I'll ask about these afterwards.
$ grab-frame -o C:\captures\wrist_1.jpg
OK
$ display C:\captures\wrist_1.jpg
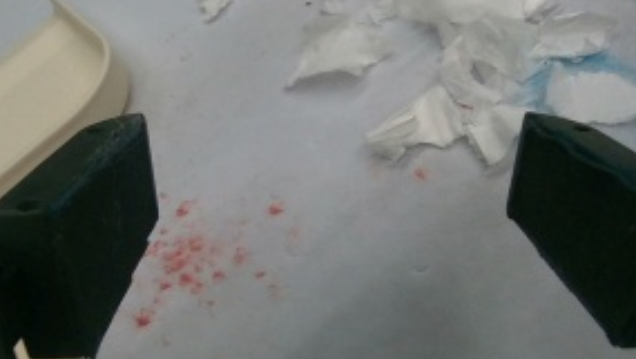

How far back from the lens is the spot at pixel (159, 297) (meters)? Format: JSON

{"result_m": 0.145}

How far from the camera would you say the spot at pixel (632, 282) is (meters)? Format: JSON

{"result_m": 0.074}

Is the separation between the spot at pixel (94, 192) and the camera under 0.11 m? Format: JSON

{"result": true}

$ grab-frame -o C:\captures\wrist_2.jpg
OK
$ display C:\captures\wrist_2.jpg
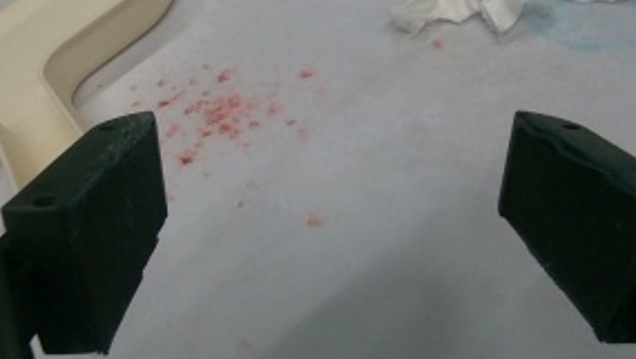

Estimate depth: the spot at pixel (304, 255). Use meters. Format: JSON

{"result_m": 0.135}

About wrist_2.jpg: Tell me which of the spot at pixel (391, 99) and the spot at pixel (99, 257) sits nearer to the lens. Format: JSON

{"result": "spot at pixel (99, 257)"}

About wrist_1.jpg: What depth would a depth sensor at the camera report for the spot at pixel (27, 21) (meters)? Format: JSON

{"result_m": 0.251}

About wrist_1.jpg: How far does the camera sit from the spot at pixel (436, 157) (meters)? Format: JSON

{"result_m": 0.149}

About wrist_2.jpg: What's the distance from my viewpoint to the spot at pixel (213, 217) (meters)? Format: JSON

{"result_m": 0.148}

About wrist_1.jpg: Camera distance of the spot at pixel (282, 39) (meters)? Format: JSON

{"result_m": 0.194}

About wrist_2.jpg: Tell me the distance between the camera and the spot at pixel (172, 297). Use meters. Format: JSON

{"result_m": 0.137}

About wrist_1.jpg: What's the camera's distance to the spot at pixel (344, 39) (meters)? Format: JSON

{"result_m": 0.185}

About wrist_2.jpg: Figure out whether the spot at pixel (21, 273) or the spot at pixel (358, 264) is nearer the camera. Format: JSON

{"result": "spot at pixel (21, 273)"}

